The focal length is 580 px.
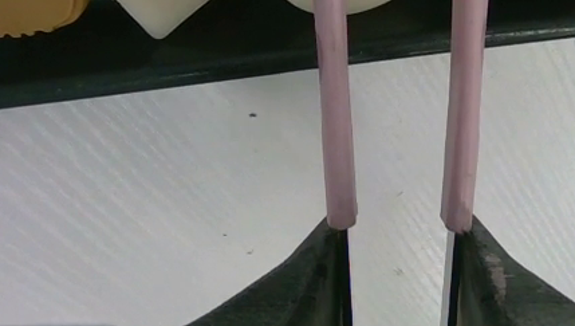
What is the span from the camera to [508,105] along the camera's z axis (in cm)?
18.8

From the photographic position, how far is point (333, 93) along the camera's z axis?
0.11 metres

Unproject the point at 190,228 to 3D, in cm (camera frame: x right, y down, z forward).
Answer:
(-3.2, 2.3, 21.2)

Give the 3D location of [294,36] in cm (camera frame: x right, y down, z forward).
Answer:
(0.2, -3.3, 15.2)

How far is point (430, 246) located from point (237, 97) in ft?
0.32

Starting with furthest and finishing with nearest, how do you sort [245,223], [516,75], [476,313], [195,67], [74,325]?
[74,325], [245,223], [516,75], [195,67], [476,313]

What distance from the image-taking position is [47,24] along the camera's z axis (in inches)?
5.92

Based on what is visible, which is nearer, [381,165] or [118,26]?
[118,26]

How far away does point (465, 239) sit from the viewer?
113mm

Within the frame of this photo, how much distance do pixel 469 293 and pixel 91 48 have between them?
113 millimetres

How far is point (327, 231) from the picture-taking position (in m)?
0.12

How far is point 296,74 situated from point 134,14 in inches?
1.98

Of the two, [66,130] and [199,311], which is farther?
[199,311]

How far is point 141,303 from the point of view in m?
0.23

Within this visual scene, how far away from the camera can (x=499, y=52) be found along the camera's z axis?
17.7 cm

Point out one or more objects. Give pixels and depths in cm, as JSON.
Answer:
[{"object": "tray", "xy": [99, 69], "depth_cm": 15.4}]

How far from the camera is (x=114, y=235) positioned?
21.2 cm

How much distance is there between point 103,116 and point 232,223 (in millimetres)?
56
